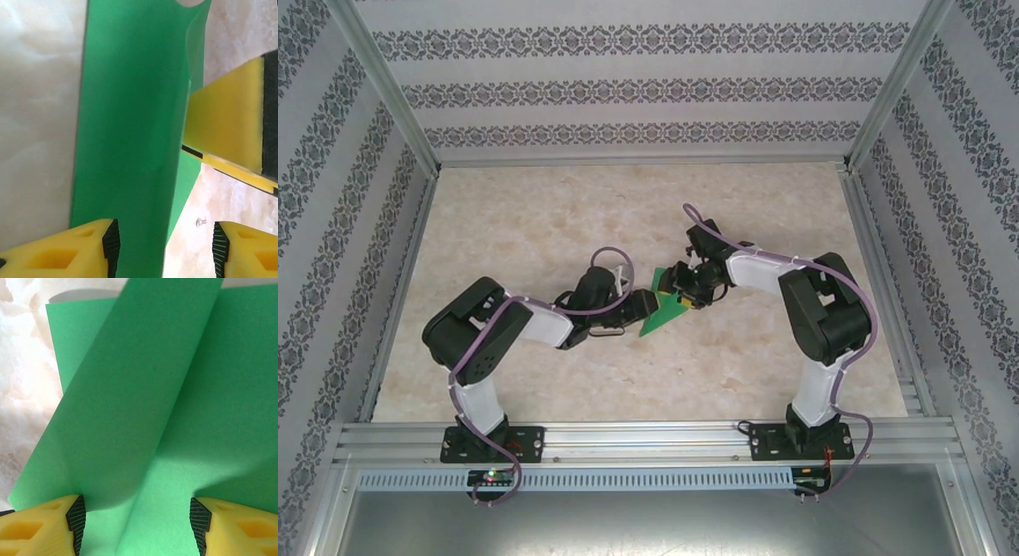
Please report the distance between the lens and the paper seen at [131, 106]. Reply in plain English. It's 12.2 cm away.
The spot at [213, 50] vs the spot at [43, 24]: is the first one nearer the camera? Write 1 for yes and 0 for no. 0
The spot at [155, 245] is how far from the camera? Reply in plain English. The camera is 12.3 cm from the spot at [155, 245].
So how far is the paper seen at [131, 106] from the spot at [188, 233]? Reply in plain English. That's roughly 8.8 cm.
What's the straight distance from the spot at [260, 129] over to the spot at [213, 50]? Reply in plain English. 12.6 cm or so.
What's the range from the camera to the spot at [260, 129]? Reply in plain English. It's roughly 7.7 cm from the lens.
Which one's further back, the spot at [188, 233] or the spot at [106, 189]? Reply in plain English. Farther: the spot at [188, 233]
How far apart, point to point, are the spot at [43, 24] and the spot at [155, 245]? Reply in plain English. Around 10.1 cm.
